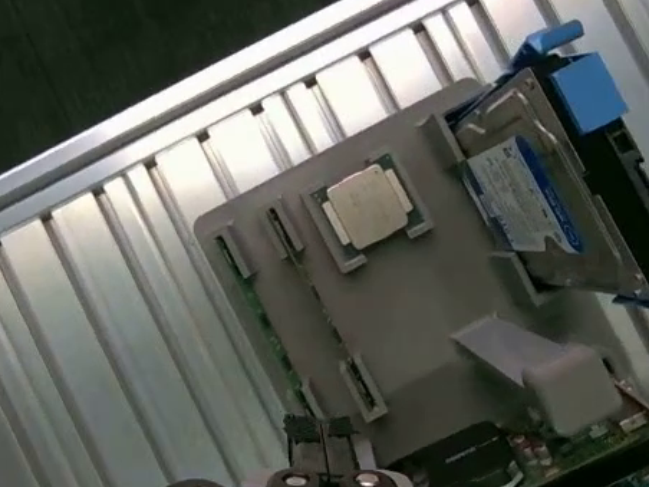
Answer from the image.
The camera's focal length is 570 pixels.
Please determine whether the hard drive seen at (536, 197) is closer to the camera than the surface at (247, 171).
Yes.
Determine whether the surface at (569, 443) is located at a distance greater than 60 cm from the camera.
No.
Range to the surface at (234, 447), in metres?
0.370 m.
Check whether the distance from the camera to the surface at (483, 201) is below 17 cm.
No.
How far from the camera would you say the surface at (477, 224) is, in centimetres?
36.6 cm.
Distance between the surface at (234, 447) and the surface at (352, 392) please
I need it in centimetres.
9.2 cm.
